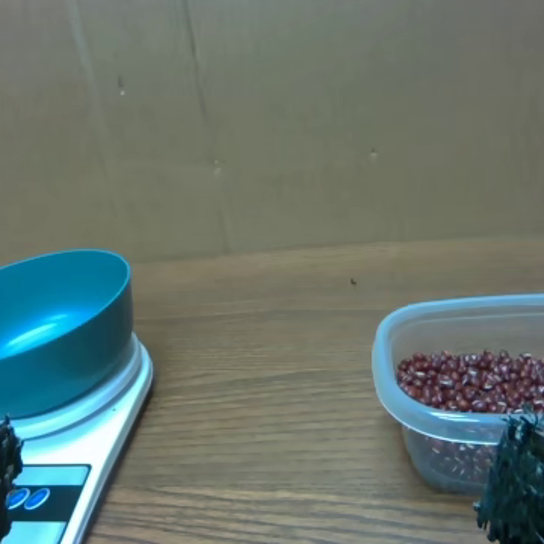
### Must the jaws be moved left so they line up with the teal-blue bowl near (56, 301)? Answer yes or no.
yes

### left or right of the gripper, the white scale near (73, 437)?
left

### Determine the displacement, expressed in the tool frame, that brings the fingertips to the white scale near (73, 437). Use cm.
left 13.1, then down 17.7, then forward 18.9

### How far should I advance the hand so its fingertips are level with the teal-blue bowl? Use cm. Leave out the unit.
31.8

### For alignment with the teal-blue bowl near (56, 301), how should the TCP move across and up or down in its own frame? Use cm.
left 18.5, then down 13.8

